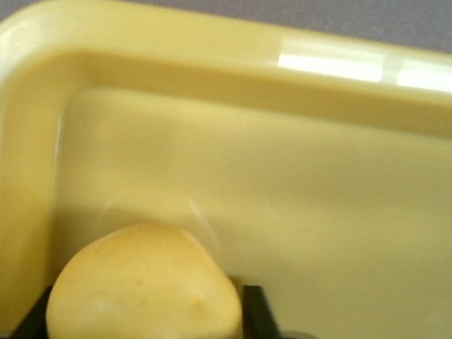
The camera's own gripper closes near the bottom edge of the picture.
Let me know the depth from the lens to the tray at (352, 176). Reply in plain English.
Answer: 0.161 m or so.
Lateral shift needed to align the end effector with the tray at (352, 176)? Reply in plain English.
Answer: 0.074 m right.
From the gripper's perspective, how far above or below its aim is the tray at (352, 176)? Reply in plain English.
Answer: Shift 0.057 m up to line up.
